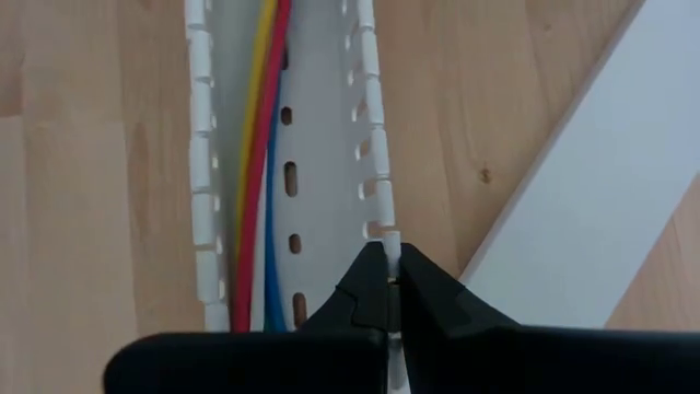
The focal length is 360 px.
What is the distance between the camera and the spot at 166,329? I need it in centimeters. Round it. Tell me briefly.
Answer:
The spot at 166,329 sits 14 centimeters from the camera.
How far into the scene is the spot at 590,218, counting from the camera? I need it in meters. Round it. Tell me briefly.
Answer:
The distance from the camera to the spot at 590,218 is 0.14 meters.
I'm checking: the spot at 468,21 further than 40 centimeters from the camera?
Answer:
no
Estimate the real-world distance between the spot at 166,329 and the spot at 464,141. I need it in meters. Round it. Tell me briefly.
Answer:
Measured in 3D, the distance from the spot at 166,329 to the spot at 464,141 is 0.15 meters.
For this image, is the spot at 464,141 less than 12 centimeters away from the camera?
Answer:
no
